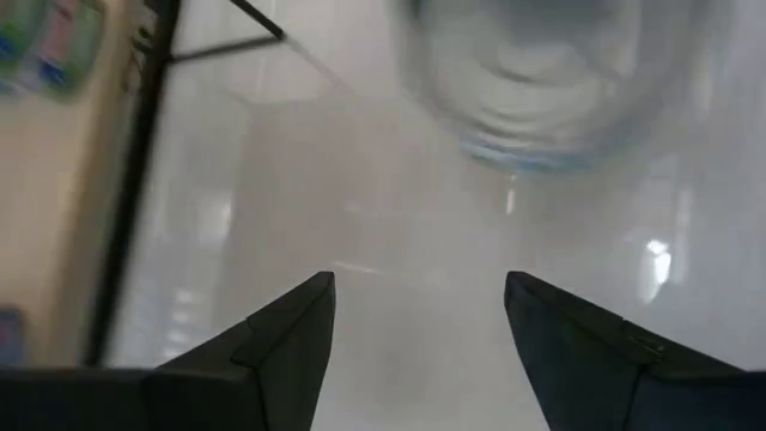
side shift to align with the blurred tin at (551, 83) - Right: 4.0 in.
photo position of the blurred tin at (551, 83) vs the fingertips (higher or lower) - Higher.
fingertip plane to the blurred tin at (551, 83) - 7.3 in.
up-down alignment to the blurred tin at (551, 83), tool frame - Up: 2.1 in.
